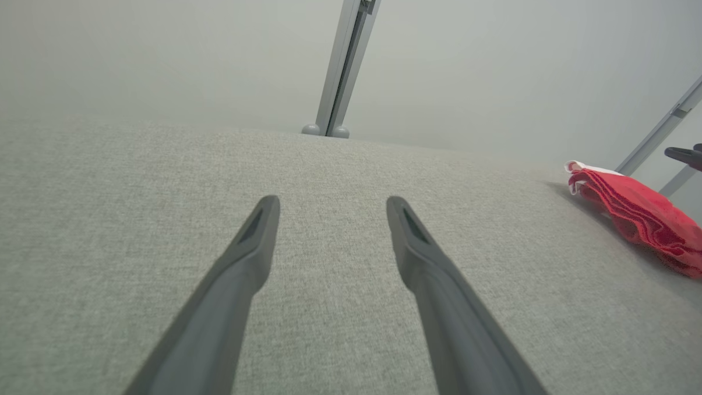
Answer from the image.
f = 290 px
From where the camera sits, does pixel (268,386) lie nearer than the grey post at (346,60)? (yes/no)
yes
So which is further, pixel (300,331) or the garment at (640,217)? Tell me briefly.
It's the garment at (640,217).
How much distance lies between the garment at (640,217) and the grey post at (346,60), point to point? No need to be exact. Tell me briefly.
Roughly 0.51 m in a straight line.
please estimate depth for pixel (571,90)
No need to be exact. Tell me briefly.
It's 0.73 m away.
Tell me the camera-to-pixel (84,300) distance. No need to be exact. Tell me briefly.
Depth: 0.12 m.
